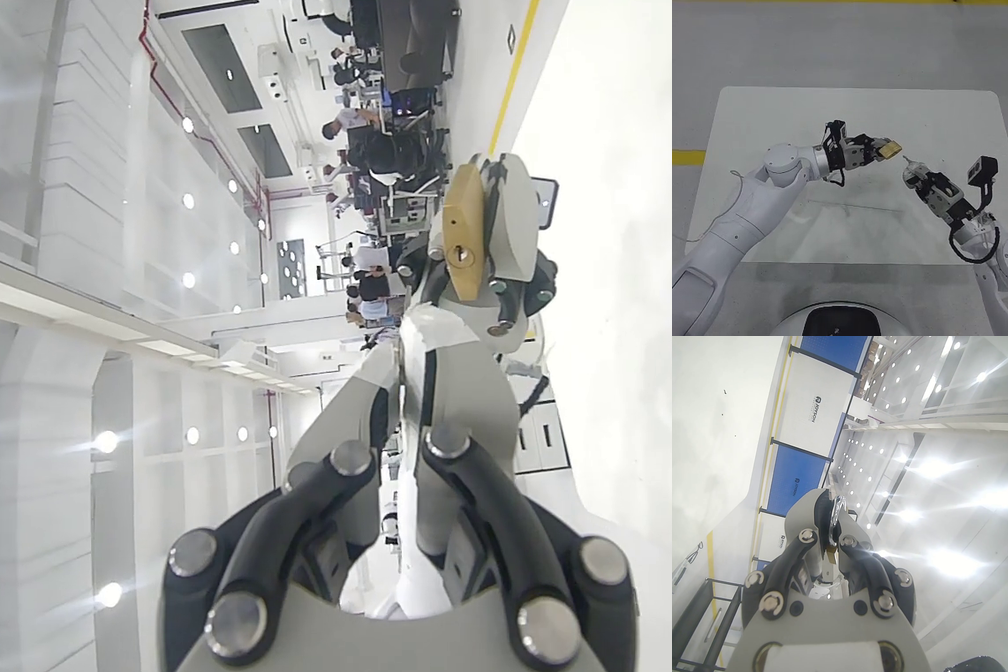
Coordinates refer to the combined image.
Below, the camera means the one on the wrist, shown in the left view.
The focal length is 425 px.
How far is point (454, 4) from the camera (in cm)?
345.1
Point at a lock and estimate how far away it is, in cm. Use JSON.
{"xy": [462, 234], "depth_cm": 16.7}
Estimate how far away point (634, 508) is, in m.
0.47
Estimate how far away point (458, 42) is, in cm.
376.1
